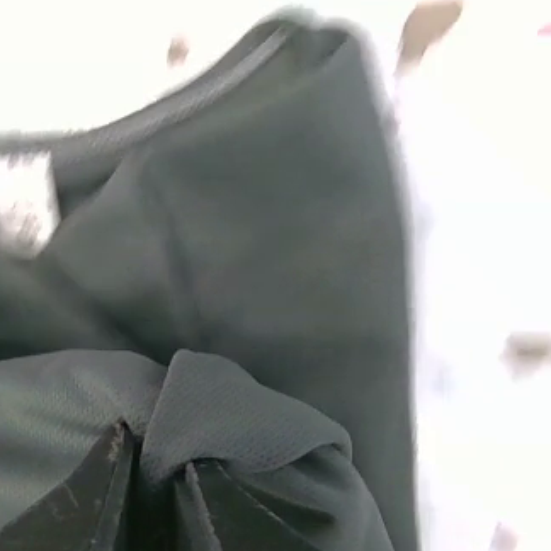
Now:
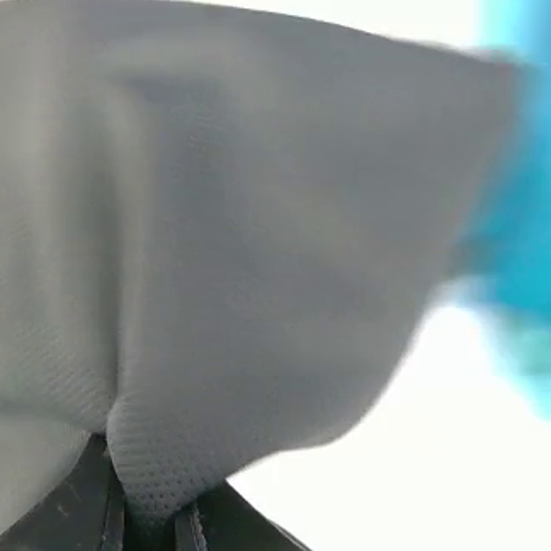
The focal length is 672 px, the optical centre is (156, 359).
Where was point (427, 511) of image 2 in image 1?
out of view
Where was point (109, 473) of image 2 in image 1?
on the gripper
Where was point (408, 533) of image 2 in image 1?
out of view
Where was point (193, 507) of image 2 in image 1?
on the gripper
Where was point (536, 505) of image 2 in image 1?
out of view
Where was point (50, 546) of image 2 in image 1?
on the gripper
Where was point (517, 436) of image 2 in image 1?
out of view
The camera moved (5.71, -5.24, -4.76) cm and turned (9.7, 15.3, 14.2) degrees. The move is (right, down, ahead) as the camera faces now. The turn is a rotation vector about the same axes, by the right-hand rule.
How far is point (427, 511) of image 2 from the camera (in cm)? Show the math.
Same point in image 1: out of view, so can't triangulate
Depth ≈ 27.5 cm
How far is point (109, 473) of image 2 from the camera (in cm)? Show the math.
Same point in image 1: it moves with the camera, so can't triangulate
Depth ≈ 10.9 cm
